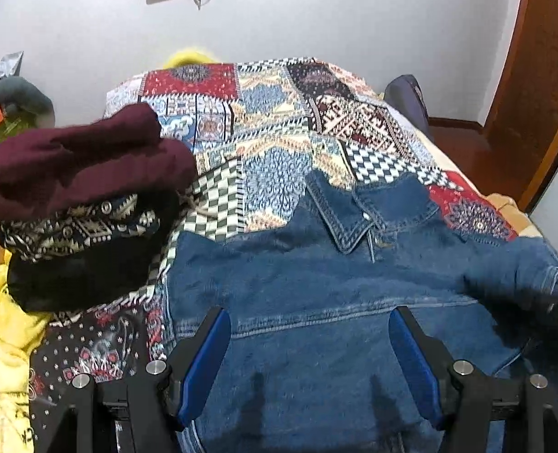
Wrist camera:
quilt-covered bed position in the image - 263,96
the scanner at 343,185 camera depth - no scanner in view
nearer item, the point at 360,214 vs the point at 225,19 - the point at 360,214
